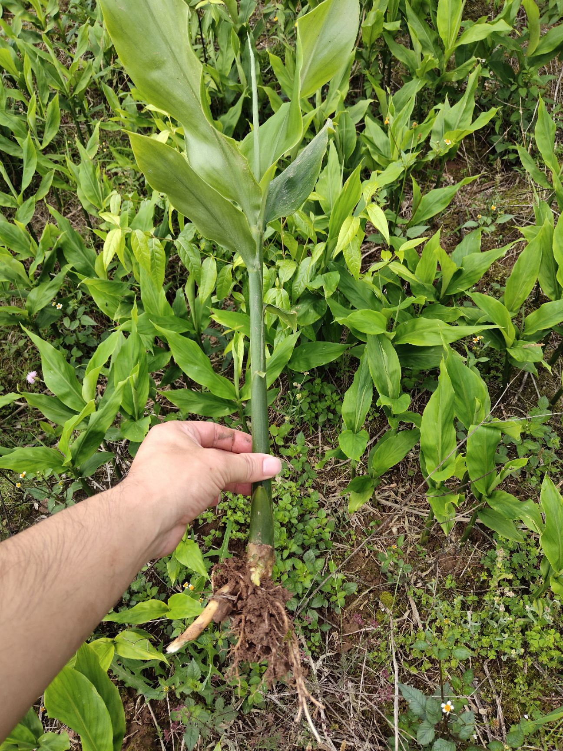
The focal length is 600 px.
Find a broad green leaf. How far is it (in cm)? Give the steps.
Location: (194, 196)
Edges: (131, 133), (255, 257)
Apparent size = √((255 − 131)² + (257 − 133)²) = 175 px
Actual size ≈ 12.9 cm
Depth = focal length × actual size ÷ apparent size = 600 × 12.9 ÷ 175 = 44.2 cm
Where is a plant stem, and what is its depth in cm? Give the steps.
Location: (259, 409)
Edges: (259, 238), (264, 544)
Apparent size = √((264 − 259)² + (544 − 238)²) = 306 px
Actual size ≈ 24.6 cm
Depth = focal length × actual size ÷ apparent size = 600 × 24.6 ÷ 306 = 48.2 cm
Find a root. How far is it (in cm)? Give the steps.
Location: (256, 623)
Edges: (223, 562), (320, 743)
Apparent size = √((320 − 223)² + (743 − 562)²) = 205 px
Actual size ≈ 15.5 cm
Depth = focal length × actual size ÷ apparent size = 600 × 15.5 ÷ 205 = 45.4 cm
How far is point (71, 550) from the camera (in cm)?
37.9
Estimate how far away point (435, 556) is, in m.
0.594
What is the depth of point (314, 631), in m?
0.563
